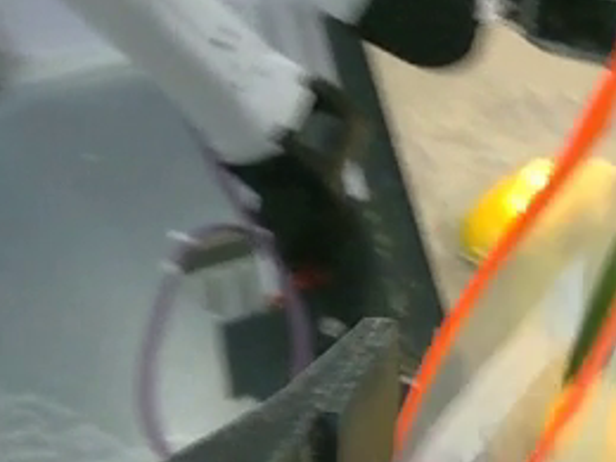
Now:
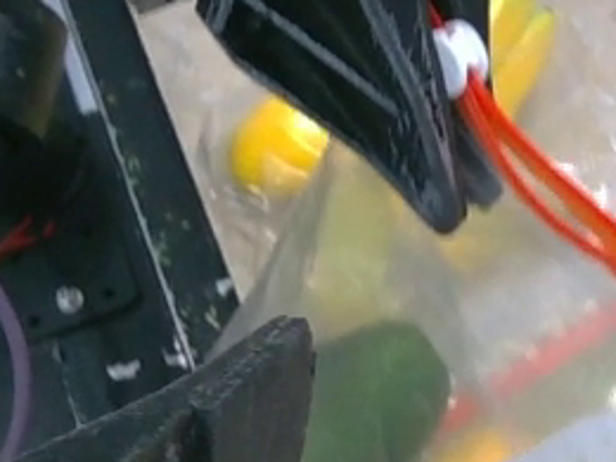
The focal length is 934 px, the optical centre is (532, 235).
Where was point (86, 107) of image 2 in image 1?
[358, 196]
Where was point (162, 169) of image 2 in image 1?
[403, 245]
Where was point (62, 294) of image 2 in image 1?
[326, 323]
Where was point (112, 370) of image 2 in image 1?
hidden
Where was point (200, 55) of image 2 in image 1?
[441, 163]
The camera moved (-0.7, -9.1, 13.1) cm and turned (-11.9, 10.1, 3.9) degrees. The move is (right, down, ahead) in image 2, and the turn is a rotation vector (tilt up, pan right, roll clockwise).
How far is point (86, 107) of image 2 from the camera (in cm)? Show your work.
In image 1: (358, 196)
Lens distortion: small
With the camera's turn undone = (358, 196) rotated by (11.9, -10.1, -3.9) degrees = (162, 9)
Shift in y = 9 − 107 = -98 px
Pixels from centre = 9 − 235 = -226 px
Depth = (focal length × move down − pixels from centre × move ahead) ÷ shift = (934 × (-9.1) − (-226) × 13.1) ÷ (-98) = (-8499.4 − (-2960.6)) ÷ (-98) = -5538.8 ÷ (-98) = 56.5 cm
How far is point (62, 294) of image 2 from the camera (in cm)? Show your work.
In image 1: (326, 323)
Lens distortion: small
With the camera's turn undone = (326, 323) rotated by (11.9, -10.1, -3.9) degrees = (144, 148)
Shift in y = 148 − 294 = -146 px
Pixels from centre = 148 − 235 = -87 px
Depth = (focal length × move down − pixels from centre × move ahead) ÷ shift = (934 × (-9.1) − (-87) × 13.1) ÷ (-146) = (-8499.4 − (-1139.7)) ÷ (-146) = -7359.7 ÷ (-146) = 50.4 cm
